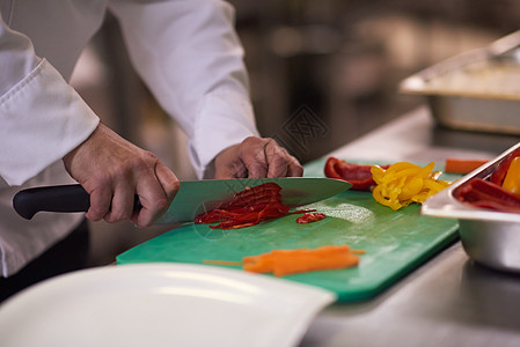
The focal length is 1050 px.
Prompt: Can you tell how far the green cutting board is from the camera? Answer in a sentence.
Response: The z-distance from the camera to the green cutting board is 112.8 cm.

Prompt: Point (468, 139) is how far from the sliced carrot at (301, 260)? Answer in a sentence.
Response: Point (468, 139) lies at a distance from the sliced carrot at (301, 260) of about 62.2 cm.

Prompt: the depth at the knife? Answer in a sentence.
Response: The z-distance from the camera to the knife is 115.1 cm.

Prompt: Out of the sliced carrot at (301, 260) and the whole red pepper piece at (351, 172), which one is the farther away? Answer in a sentence.
Response: Of the two, the sliced carrot at (301, 260) and the whole red pepper piece at (351, 172), the farther is the whole red pepper piece.

